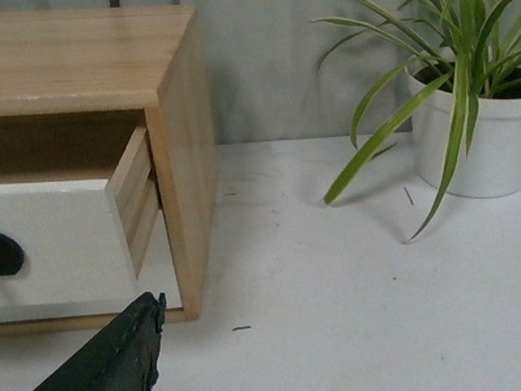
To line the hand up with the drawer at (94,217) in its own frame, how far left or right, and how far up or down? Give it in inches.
Go 5 in to the left and 3 in down.
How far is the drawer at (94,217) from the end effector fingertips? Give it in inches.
Something like 8 in.
